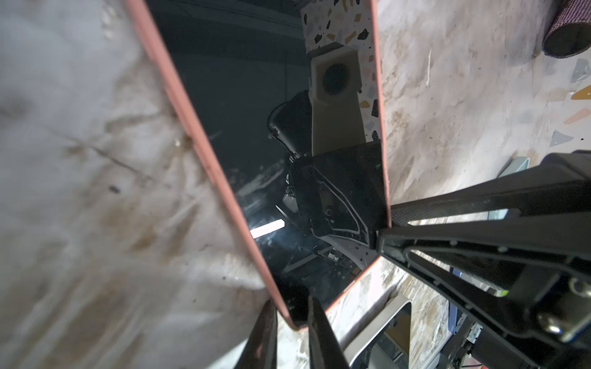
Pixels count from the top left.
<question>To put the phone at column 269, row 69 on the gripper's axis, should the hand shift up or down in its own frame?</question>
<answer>up</answer>
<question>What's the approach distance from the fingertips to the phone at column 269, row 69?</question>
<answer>roughly 2.0 cm</answer>
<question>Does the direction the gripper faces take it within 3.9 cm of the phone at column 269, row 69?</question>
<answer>no</answer>
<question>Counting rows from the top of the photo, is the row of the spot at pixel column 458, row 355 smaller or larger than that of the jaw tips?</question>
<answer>larger</answer>
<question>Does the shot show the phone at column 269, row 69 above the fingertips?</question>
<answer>yes</answer>
